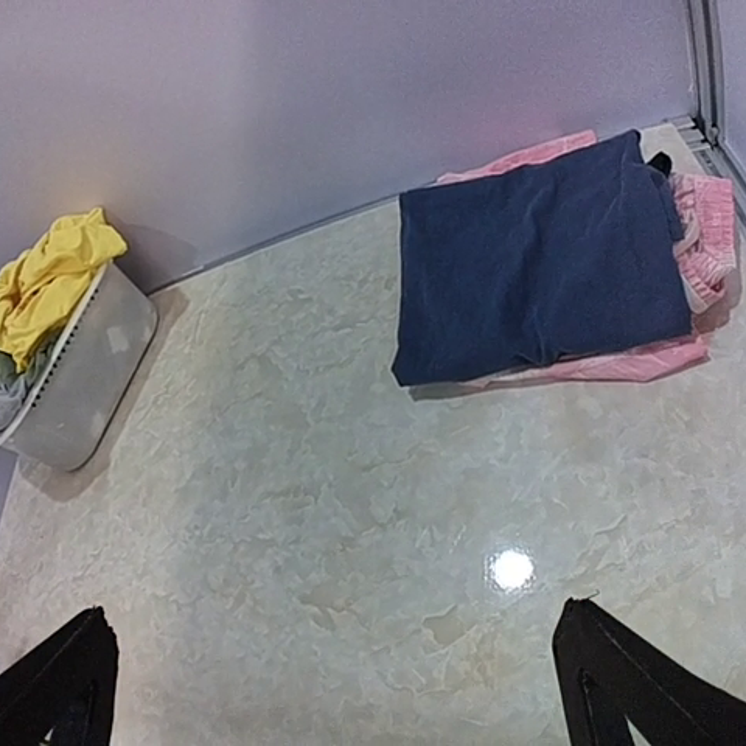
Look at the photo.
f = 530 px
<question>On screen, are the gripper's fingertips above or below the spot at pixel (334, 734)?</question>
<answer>above</answer>
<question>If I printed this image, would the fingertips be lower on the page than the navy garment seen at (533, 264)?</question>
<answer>yes</answer>
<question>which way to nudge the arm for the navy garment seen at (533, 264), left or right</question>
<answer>right</answer>
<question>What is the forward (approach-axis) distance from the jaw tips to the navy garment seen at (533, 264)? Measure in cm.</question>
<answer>38.0 cm</answer>
